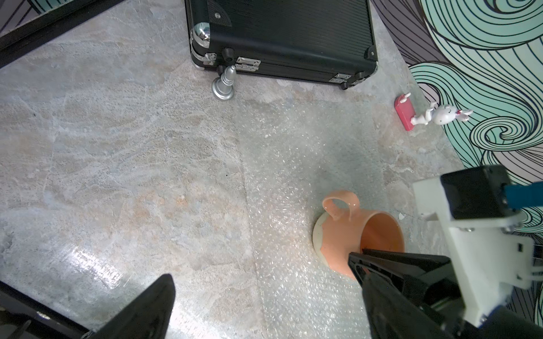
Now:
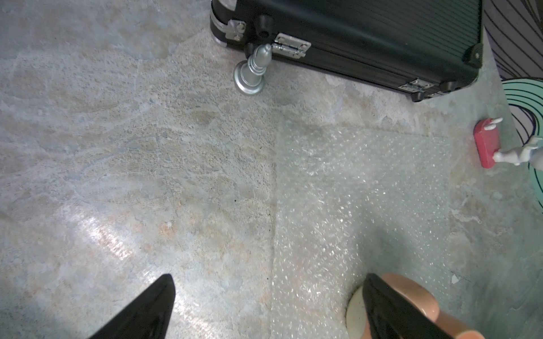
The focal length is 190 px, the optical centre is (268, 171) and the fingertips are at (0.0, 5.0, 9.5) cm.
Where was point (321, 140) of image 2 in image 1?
[280, 125]
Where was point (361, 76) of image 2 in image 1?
[302, 77]
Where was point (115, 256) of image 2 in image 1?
[148, 223]
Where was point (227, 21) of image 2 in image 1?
[204, 54]
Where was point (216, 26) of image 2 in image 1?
[196, 58]
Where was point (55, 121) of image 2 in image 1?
[96, 135]
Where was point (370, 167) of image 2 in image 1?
[319, 140]
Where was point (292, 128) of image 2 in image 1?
[259, 119]
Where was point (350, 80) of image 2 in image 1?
[295, 81]
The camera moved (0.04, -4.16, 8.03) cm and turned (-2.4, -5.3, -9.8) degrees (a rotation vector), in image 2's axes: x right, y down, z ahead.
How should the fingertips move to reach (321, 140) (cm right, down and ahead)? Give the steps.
In image 1: (280, 125)
Lens distortion: small, but non-square pixels can throw off triangulation
Depth ≈ 22.1 cm
Right of the camera ≈ 6.2 cm
Down from the camera ≈ -3.4 cm
From the fingertips = (right, down, depth) − fingertips = (6.2, -3.4, 22.1) − (0.0, 5.0, 9.5) = (6.2, -8.4, 12.6) cm
If I closed now, would that point be between the fingertips? no
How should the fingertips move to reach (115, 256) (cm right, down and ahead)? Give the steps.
In image 1: (148, 223)
Lens distortion: small
Without the rotation = (148, 223) rotated by (2.4, 5.3, 9.8) degrees = (166, 194)
Parallax in y = 194 − 256 = -62 px
Pixels from centre = 194 − 171 = 23 px
Depth = (focal length × move down − pixels from centre × move ahead) ÷ parallax = (190 × (-4.16) − 23 × 8.03) ÷ (-62) = (-790.4 − 184.69) ÷ (-62) = -975.09 ÷ (-62) = 15.7 cm
Right of the camera ≈ -12.6 cm
Down from the camera ≈ 6.6 cm
From the fingertips = (right, down, depth) − fingertips = (-12.6, 6.6, 15.7) − (0.0, 5.0, 9.5) = (-12.6, 1.6, 6.2) cm
If I closed now, would that point be between the fingertips? no
